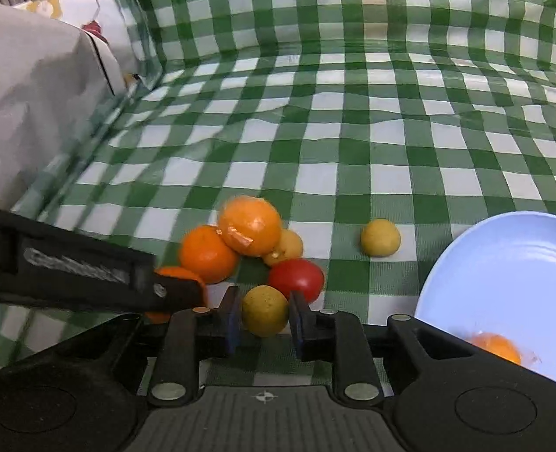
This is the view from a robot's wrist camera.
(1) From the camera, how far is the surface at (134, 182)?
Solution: 29.9 cm
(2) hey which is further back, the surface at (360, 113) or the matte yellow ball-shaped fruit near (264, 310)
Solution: the surface at (360, 113)
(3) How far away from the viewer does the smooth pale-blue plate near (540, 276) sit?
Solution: 17.5 cm
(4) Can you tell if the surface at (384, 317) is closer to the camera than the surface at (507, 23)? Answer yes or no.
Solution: yes
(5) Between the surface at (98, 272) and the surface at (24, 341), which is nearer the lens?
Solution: the surface at (98, 272)
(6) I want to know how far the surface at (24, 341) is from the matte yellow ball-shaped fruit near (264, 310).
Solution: 21.8 cm
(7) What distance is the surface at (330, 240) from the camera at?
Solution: 23.9 cm
